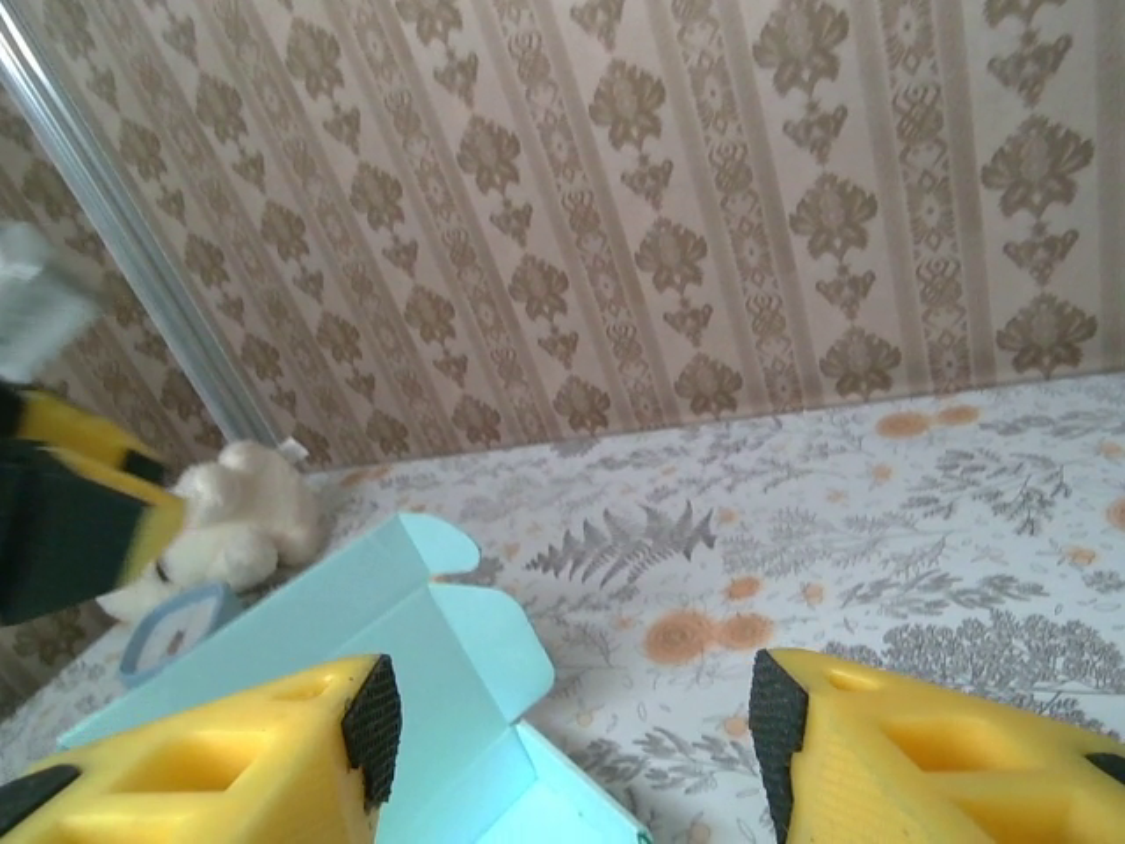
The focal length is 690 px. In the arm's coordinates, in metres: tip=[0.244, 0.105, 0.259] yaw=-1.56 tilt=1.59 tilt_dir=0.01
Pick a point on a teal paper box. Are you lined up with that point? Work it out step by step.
Teal paper box: at (479, 778)
Going straight down, the gripper lands: below the image
Offset right in the image ≈ -0.124 m
Offset up in the image ≈ 0.173 m
Image right, in the arm's axes = (cos(yaw), sin(yaw)) = (cos(-1.56), sin(-1.56)) = (0.011, -1.000)
Image up, in the arm's axes = (-sin(yaw), cos(yaw)) = (1.000, 0.011)
Move = offset right * image right + offset up * image up = -0.124 * (0.011, -1.000) + 0.173 * (1.000, 0.011) = (0.172, 0.126) m
Target = tip + move = (0.244, 0.105) + (0.172, 0.126) = (0.416, 0.231) m
Distance to move = sqrt(0.172^2 + 0.126^2) = 0.213 m
Lined up (within 0.02 m)? 0.213 >= 0.02, so no
